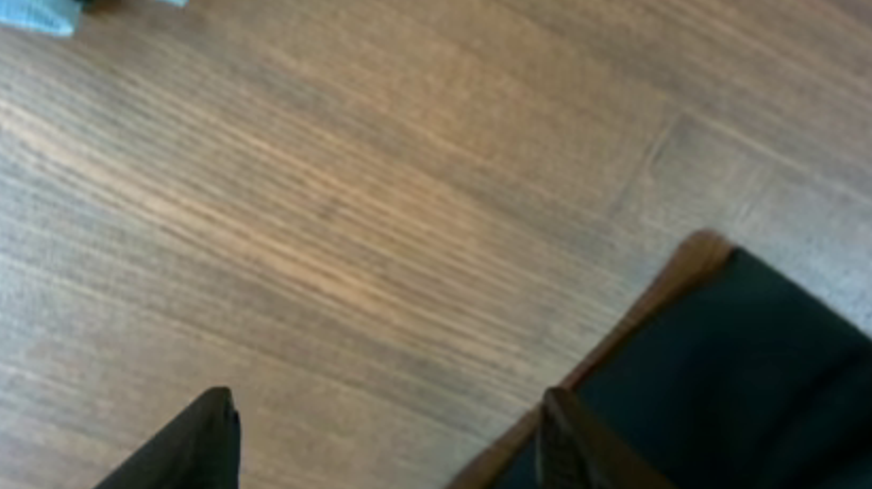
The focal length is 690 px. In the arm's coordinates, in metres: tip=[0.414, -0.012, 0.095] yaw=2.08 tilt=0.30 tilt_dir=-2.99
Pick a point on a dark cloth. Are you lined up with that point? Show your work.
Dark cloth: pixel (845, 456)
Going straight down, the gripper lands at: (351, 231)
Offset right in the image ≈ 0.159 m
Offset up in the image ≈ -0.075 m
Image right, in the arm's axes = (cos(yaw), sin(yaw)) = (cos(2.08), sin(2.08)) = (-0.487, 0.873)
Image up, in the arm's axes = (-sin(yaw), cos(yaw)) = (-0.873, -0.487)
Move = offset right × image right + offset up × image up = 0.159 × (-0.487, 0.873) + (-0.075) × (-0.873, -0.487) = (-0.012, 0.175) m
Target = tip + move = (0.414, -0.012) + (-0.012, 0.175) = (0.402, 0.163) m
Length of the move = √((-0.012)² + 0.175²) = 0.175 m
Lined up (within 0.02 m)? 0.175 ≥ 0.02, so no
